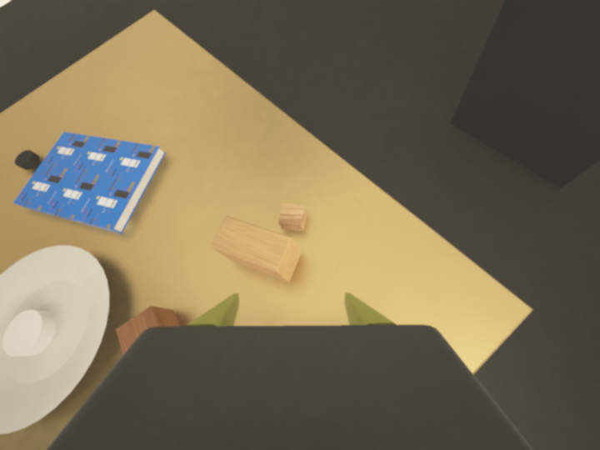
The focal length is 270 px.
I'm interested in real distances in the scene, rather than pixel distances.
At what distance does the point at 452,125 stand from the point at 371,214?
1.34 m

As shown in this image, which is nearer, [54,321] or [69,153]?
[54,321]

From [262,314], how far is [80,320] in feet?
0.76

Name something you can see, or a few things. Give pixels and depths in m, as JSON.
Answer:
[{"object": "book", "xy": [92, 180], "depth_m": 0.410}, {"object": "block", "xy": [292, 217], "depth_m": 0.323}, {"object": "plate", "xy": [73, 341], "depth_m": 0.328}, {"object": "cap", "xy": [29, 333], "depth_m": 0.322}]

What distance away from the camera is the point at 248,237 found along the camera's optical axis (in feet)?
0.93

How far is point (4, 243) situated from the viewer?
41.4 centimetres

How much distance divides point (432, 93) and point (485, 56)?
44.1 cm

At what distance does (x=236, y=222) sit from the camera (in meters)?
0.29

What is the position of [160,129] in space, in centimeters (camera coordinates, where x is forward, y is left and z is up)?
(45.0, 23.0, 15.7)

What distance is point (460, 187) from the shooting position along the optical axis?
4.060ft

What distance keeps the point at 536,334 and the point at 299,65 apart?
5.938 ft

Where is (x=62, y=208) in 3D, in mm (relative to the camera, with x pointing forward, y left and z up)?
(399, 347, 24)

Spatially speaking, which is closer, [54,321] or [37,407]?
[37,407]

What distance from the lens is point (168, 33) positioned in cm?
55.5

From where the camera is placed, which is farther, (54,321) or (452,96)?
(452,96)

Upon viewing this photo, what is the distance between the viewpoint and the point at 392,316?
0.920 feet

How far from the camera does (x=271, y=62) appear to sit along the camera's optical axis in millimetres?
1797

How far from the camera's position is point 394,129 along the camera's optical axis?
1423 millimetres
